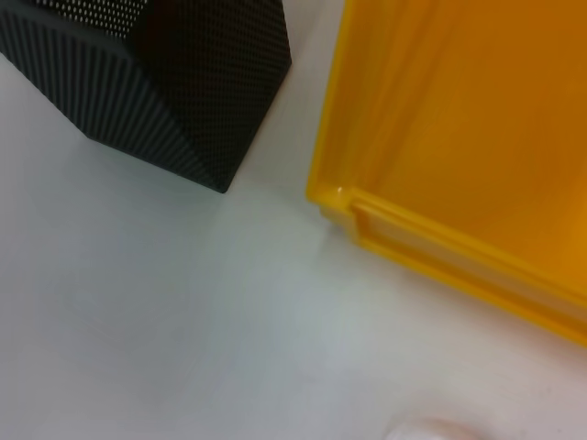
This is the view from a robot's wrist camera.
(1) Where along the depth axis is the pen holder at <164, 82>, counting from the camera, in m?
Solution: Approx. 0.157 m.
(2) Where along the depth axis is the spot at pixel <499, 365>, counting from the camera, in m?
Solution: Approx. 0.211 m.
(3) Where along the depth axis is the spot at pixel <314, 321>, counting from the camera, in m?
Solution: Approx. 0.221 m.
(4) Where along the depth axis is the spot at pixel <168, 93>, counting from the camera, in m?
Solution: Approx. 0.161 m.
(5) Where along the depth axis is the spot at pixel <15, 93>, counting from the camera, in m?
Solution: Approx. 0.264 m.
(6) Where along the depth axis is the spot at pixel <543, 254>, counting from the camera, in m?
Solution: Approx. 0.221 m.
